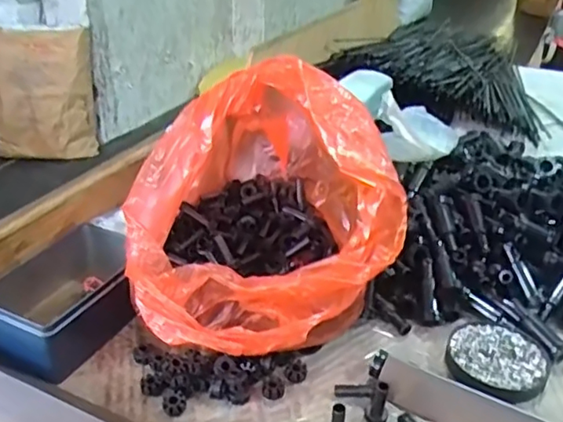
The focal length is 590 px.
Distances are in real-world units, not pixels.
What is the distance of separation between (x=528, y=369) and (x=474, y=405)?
0.255 feet

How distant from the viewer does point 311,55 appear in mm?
1065

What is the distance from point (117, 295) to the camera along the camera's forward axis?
534 millimetres

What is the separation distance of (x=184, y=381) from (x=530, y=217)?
1.336 feet

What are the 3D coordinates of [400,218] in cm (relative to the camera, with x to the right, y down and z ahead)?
(10.8, 0.7, 53.7)

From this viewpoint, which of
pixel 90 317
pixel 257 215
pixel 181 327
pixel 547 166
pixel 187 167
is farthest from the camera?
pixel 547 166

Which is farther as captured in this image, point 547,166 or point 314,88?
point 547,166

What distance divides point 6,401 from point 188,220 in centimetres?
24.0

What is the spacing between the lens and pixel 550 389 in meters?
0.52

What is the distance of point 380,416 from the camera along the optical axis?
47.5cm

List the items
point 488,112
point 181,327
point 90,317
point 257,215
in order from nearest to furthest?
point 181,327, point 90,317, point 257,215, point 488,112

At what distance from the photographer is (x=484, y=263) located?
63.3 cm

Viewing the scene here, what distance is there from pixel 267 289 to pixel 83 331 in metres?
0.17

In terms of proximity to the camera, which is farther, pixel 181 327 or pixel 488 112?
pixel 488 112

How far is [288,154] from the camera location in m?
0.71

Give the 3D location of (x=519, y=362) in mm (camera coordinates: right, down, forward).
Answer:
(212, 136, 534)

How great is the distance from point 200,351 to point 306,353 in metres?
0.10

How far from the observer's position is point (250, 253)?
2.026 feet

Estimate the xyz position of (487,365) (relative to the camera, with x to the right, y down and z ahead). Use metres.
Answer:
(0.182, 0.138, 0.529)

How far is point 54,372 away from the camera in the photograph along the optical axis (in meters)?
0.50

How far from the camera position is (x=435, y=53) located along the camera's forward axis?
1189 millimetres

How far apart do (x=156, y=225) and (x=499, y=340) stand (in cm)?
33.8

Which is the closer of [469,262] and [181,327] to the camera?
[181,327]
